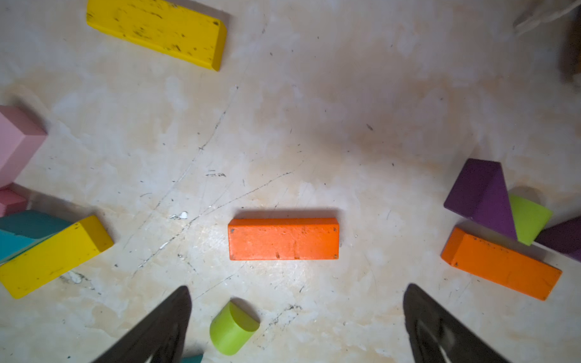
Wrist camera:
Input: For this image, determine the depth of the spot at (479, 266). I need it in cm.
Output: 18.2 centimetres
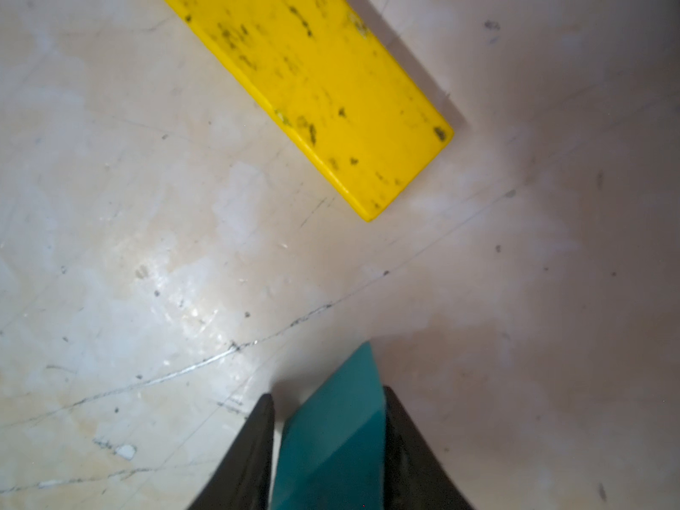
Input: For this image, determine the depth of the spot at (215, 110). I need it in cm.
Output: 8.3 centimetres
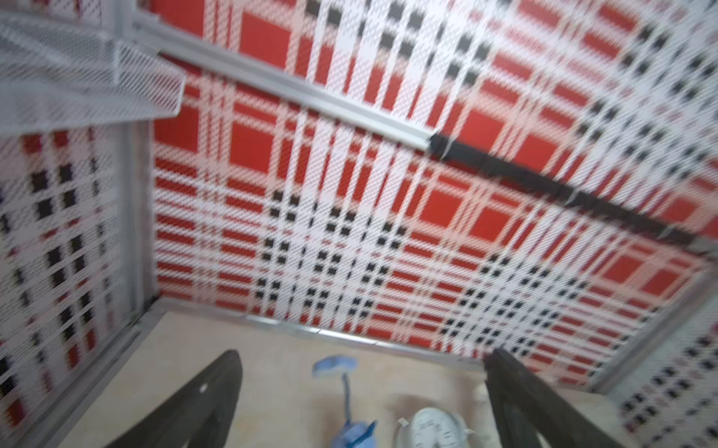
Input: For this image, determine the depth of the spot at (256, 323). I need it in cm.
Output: 54.7 centimetres
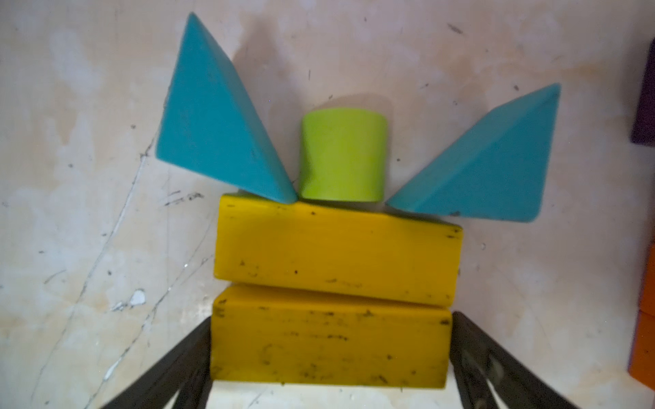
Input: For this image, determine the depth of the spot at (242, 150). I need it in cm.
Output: 6.7 centimetres
